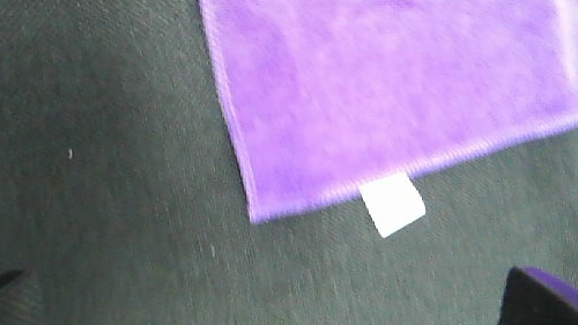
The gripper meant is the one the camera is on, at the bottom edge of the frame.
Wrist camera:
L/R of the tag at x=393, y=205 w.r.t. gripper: Right.
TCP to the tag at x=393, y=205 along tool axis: 13.6 cm.
